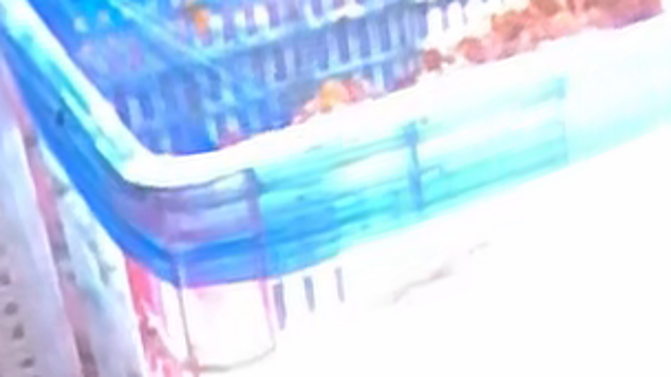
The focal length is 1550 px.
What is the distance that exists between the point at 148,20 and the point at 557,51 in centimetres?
36.8

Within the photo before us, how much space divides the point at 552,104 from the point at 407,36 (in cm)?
36.7

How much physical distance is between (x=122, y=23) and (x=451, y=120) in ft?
1.195

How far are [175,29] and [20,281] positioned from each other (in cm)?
19.2

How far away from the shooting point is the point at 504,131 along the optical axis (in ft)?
2.394

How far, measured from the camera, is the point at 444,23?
1.089m

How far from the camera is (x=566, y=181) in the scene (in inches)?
27.74

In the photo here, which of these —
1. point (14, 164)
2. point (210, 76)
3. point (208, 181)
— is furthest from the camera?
point (210, 76)

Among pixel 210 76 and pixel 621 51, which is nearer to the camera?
pixel 621 51

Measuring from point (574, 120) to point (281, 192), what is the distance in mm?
148

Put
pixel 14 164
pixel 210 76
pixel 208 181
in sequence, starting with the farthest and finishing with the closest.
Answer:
pixel 210 76 → pixel 14 164 → pixel 208 181

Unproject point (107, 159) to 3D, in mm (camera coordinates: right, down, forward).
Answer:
(-104, -13, 710)

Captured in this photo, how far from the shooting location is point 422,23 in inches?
42.74

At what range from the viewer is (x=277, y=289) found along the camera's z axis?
728mm

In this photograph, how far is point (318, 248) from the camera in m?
0.719

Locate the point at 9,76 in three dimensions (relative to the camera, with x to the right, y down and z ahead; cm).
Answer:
(-17.3, -6.0, 83.2)

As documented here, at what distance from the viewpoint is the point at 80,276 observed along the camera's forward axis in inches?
35.59

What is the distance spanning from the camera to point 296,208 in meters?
0.712

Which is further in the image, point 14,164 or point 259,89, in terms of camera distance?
point 259,89

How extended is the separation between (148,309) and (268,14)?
332 mm

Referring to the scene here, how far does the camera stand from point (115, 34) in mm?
1008

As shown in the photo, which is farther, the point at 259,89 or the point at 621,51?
the point at 259,89

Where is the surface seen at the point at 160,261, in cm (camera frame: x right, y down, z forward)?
(-8.1, 3.3, 71.7)
